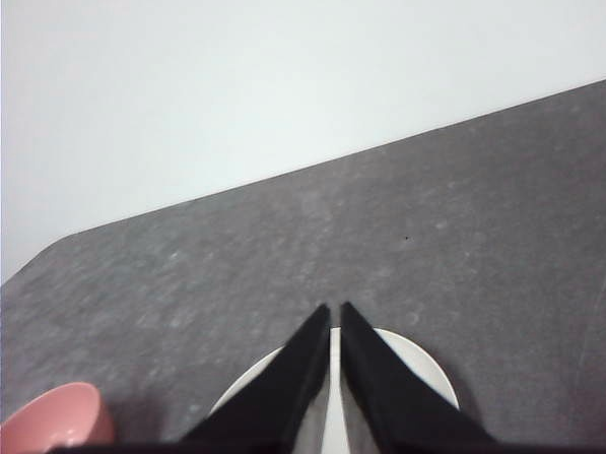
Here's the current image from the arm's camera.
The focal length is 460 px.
**Question:** How far does the TCP still need to travel forward to reach the level of the bowl located at column 56, row 417? Roughly is fine.
**Answer:** 8 in

**Question:** Is the bowl located at column 56, row 417 positioned to the left or right of the gripper in this frame?
**Answer:** left

